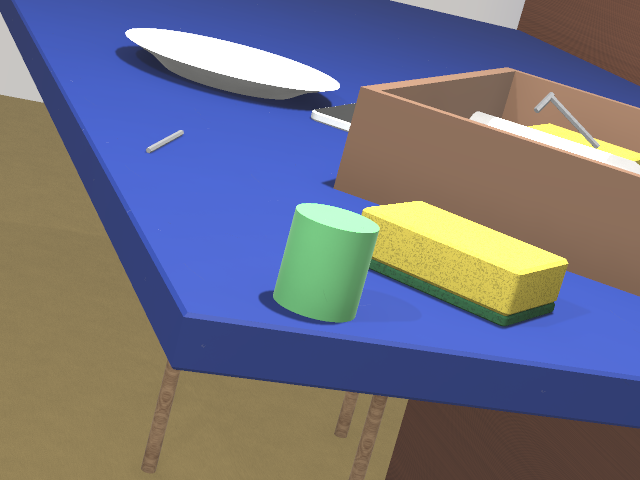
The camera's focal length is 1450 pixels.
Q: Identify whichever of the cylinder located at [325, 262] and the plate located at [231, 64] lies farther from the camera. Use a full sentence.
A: Seen from the camera, of the cylinder located at [325, 262] and the plate located at [231, 64] the further one is the plate.
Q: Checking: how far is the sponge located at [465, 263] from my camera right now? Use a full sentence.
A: The range from the camera to the sponge located at [465, 263] is 2.7 ft.
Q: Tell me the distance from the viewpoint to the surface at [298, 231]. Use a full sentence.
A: The camera sees the surface at [298, 231] at a depth of 2.4 ft.
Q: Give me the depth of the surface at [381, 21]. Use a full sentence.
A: The distance from the camera to the surface at [381, 21] is 7.2 ft.
